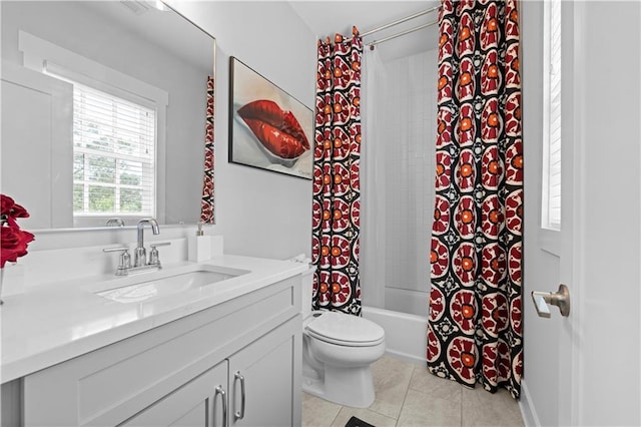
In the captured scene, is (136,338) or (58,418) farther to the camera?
(136,338)

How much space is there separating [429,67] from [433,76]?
0.10 meters

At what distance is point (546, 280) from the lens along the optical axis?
1.28 meters

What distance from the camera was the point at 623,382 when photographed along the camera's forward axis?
412 millimetres

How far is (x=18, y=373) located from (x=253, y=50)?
1845mm

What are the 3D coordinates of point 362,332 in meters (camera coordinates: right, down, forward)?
(0.23, 0.65, 1.63)

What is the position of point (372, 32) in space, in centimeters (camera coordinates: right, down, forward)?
(40, -140, 229)

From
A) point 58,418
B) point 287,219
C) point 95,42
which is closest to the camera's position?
point 58,418

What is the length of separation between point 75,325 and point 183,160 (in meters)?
0.94

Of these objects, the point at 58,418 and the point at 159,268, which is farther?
the point at 159,268

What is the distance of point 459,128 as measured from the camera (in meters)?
1.92

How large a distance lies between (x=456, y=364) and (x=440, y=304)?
1.20 ft

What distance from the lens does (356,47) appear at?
233cm

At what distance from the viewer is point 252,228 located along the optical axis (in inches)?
71.3

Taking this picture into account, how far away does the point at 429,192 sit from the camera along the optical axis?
2.80 meters

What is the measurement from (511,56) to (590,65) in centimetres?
151

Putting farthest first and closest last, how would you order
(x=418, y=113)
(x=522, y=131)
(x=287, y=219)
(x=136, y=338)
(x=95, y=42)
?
(x=418, y=113) > (x=287, y=219) > (x=522, y=131) > (x=95, y=42) > (x=136, y=338)

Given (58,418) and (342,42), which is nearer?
(58,418)

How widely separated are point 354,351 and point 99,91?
157 centimetres

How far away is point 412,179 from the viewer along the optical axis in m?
2.89

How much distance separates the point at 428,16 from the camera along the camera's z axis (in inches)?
87.0

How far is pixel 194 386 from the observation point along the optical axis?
2.54ft

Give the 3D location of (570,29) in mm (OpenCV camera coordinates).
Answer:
(512, -377, 607)
